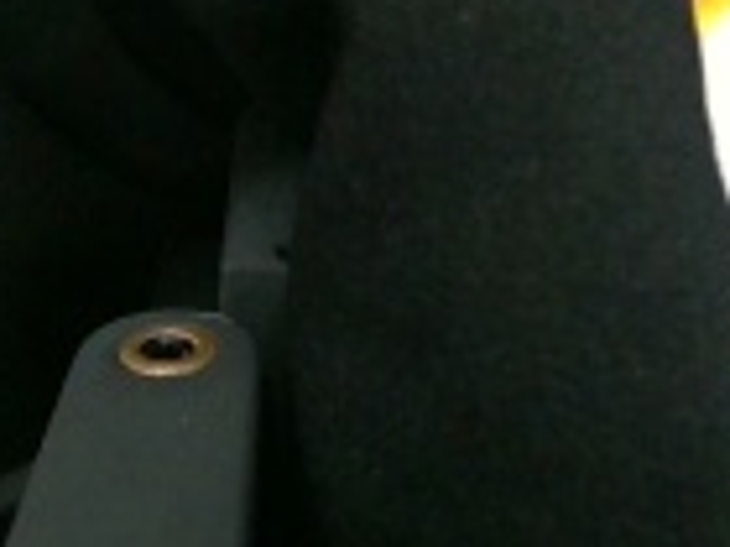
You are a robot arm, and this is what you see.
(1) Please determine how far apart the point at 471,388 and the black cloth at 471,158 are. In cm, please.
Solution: 1.4 centimetres
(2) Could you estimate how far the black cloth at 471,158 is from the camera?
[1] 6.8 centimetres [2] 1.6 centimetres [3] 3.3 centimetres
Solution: 1
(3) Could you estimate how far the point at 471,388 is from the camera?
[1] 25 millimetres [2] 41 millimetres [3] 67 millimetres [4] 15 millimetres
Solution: 3
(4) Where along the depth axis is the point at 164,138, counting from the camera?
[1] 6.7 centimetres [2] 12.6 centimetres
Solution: 2
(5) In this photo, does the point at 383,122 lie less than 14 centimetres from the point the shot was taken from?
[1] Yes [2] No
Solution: 1
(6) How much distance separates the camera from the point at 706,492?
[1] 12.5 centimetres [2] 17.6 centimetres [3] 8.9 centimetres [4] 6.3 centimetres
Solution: 4
